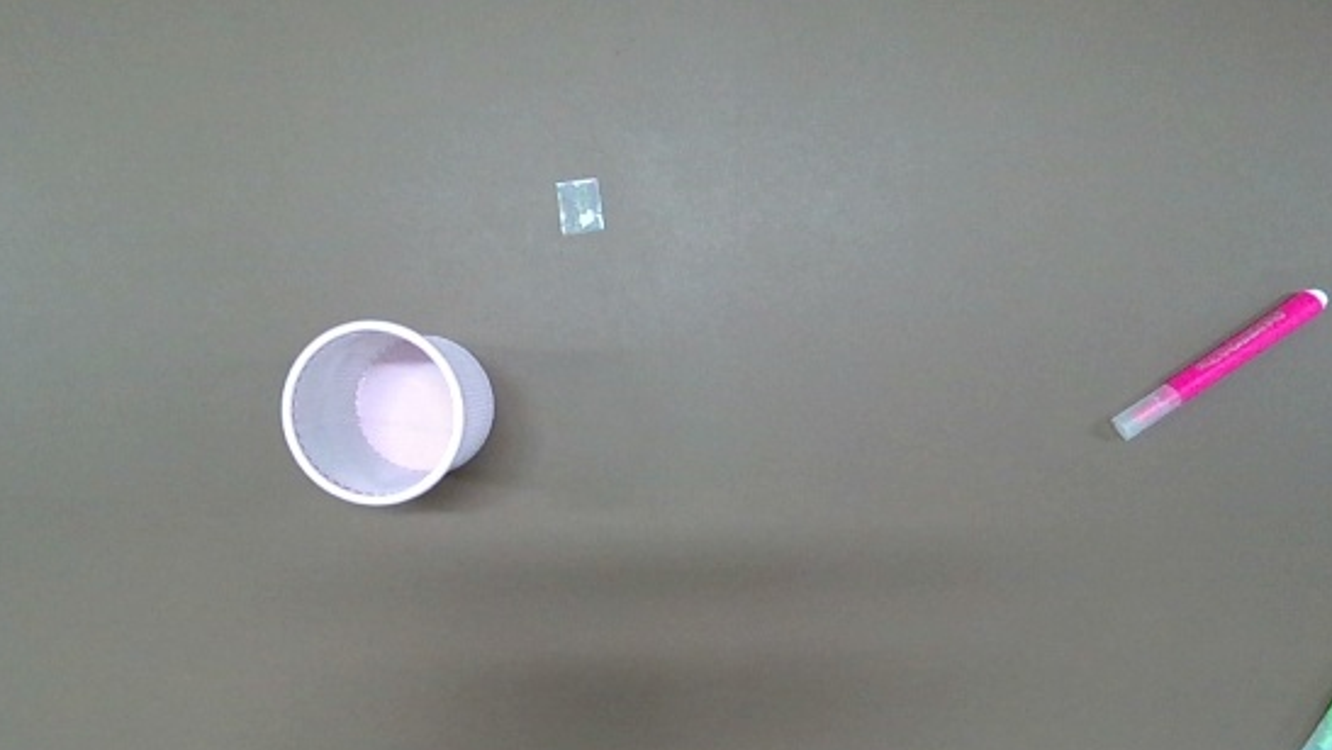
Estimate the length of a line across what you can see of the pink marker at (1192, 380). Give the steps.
Real span: about 13.3 cm
Edges: (1119, 429), (1324, 293)
Span in the image = sqrt((1324 - 1119)^2 + (429 - 293)^2) = 246 px
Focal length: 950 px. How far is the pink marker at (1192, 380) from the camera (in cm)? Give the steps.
Distance from the camera = focal length * real span / span in the image = 950 * 13.3 / 246 = 51.4 cm
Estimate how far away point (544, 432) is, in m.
0.553
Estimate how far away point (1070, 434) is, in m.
0.542
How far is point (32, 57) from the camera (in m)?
0.535
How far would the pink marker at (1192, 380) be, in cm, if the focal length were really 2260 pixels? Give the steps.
Distance from the camera = focal length * real span / span in the image = 2260 * 13.3 / 246 = 122.2 cm
